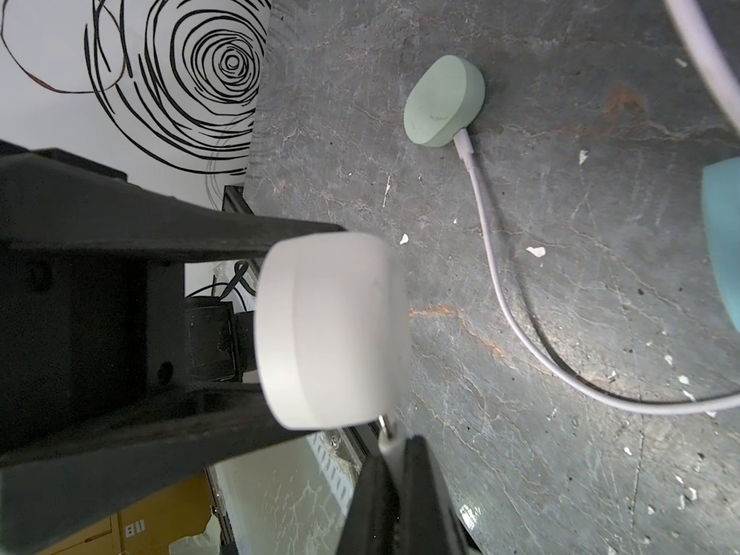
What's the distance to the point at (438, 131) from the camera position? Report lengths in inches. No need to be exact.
10 in
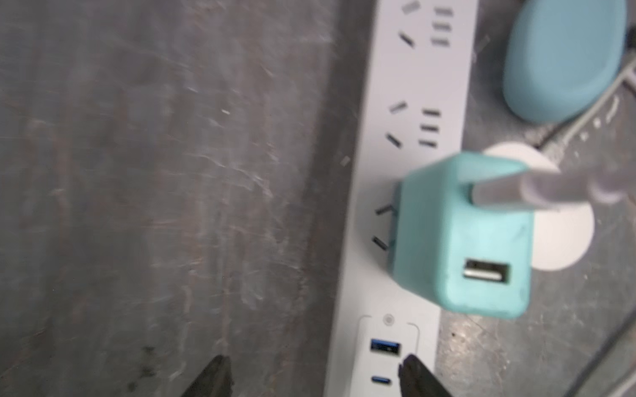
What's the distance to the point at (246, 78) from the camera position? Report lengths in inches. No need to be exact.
6 in
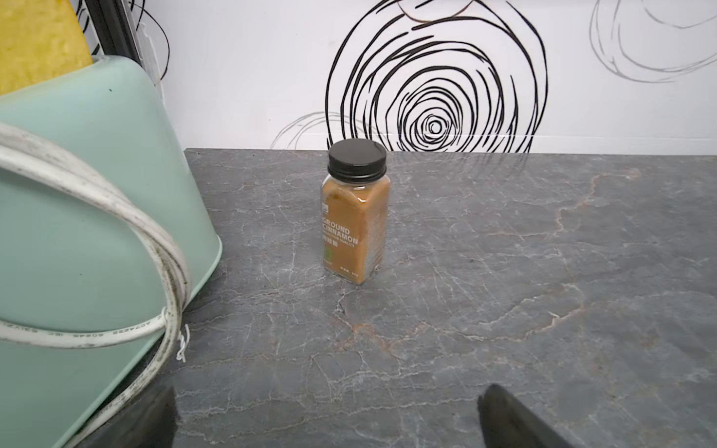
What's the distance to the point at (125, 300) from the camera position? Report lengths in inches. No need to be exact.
7 in
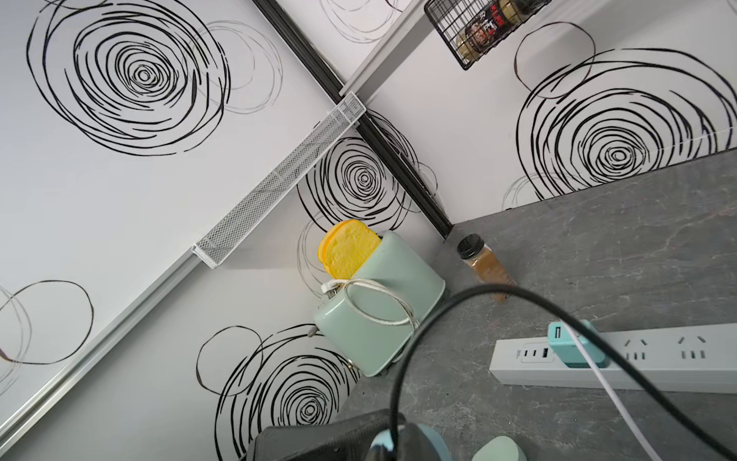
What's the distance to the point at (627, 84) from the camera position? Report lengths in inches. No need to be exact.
20 in
